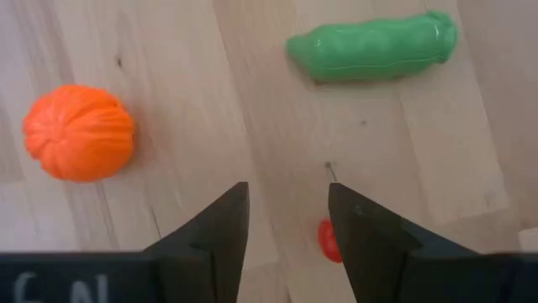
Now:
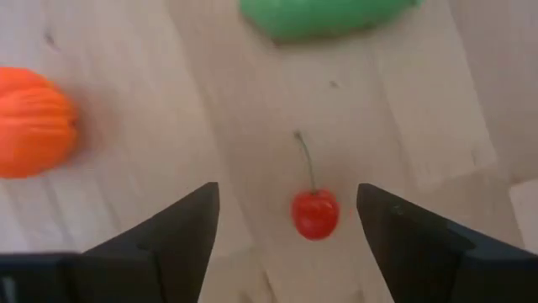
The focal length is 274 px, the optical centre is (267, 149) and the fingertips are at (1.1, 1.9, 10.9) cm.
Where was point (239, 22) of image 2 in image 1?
[285, 62]
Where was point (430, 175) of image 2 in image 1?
[445, 212]
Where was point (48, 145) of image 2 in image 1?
[113, 156]
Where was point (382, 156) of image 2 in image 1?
[402, 191]
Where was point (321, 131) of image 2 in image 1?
[349, 163]
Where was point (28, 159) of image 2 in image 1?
[95, 167]
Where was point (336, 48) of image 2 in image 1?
[369, 92]
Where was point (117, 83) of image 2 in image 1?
[172, 105]
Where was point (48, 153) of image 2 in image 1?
[112, 163]
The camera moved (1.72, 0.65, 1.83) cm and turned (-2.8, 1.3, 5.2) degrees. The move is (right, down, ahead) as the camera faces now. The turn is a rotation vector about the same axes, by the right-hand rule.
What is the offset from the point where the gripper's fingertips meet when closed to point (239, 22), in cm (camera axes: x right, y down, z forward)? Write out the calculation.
Same point in image 1: (285, 62)
Lens distortion: small
Corrected for the turn = (285, 62) rotated by (2.8, -1.3, -5.2) degrees = (270, 46)
Shift in x = 270 - 239 = 31 px
Pixels from centre = 270 - 267 = 3 px
Depth = (focal length × move right - pixels from centre × move ahead) / shift = (274 × 1.72 - 3 × 1.83) / 31 = (471.28 - 5.49) / 31 = 465.79 / 31 = 15.0 cm
Right of the camera = (x - centre x) × depth / focal length = (239 - 267) × 15.0 / 274 = -1.5 cm
Down from the camera = (y - centre y) × depth / focal length = (22 - 149) × 15.0 / 274 = -7.0 cm
From the fingertips = (right, down, depth) - fingertips = (-1.5, -7.0, 15.0) - (1.1, 1.9, 10.9) = (-2.6, -8.9, 4.1) cm
Is that point where the fingertips would close? no
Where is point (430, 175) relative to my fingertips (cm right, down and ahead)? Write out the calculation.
Same point in image 1: (445, 212)
Lens distortion: small
Corrected for the turn = (445, 212) rotated by (2.8, -1.3, -5.2) degrees = (439, 182)
Shift in x = 439 - 430 = 9 px, too small to triangulate
Depth by eye ≈ 15.1 cm
Right of the camera = (x - centre x) × depth / focal length = (430 - 267) × 15.1 / 274 = 9.0 cm
Down from the camera = (y - centre y) × depth / focal length = (175 - 149) × 15.1 / 274 = 1.4 cm
From the fingertips = (right, down, depth) - fingertips = (9.0, 1.4, 15.1) - (1.1, 1.9, 10.9) = (7.9, -0.5, 4.2) cm
Is that point where the fingertips would close? no
